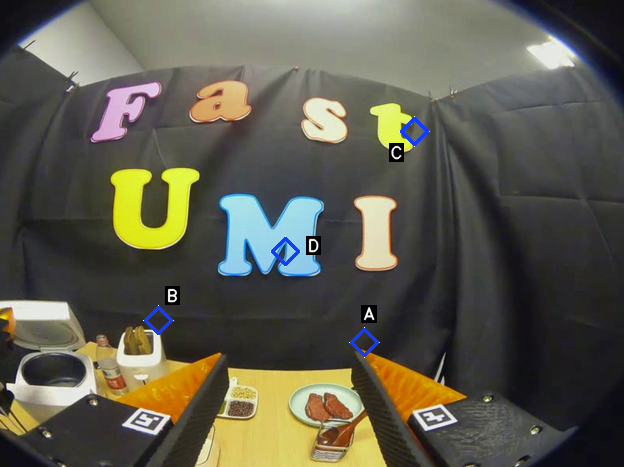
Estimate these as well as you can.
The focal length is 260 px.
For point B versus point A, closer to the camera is point B.
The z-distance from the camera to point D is 32.9 inches.
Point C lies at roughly 39.6 inches from the camera.
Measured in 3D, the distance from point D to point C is 33.7 inches.
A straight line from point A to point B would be 29.9 inches long.
